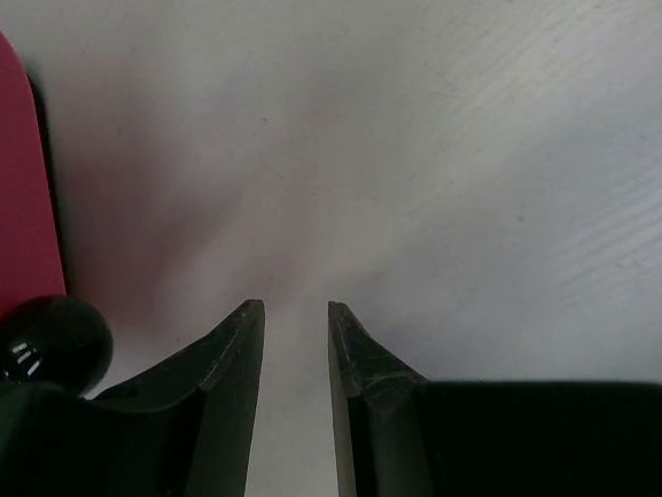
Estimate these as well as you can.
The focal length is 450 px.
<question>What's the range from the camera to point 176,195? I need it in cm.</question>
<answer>22.5cm</answer>
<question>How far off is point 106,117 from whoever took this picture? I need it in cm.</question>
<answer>23.2cm</answer>
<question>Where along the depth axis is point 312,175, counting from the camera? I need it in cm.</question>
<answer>19.2cm</answer>
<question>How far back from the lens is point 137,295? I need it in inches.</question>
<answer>10.0in</answer>
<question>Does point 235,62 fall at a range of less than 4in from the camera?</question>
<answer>Nope</answer>
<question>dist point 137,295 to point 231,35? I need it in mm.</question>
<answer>151mm</answer>
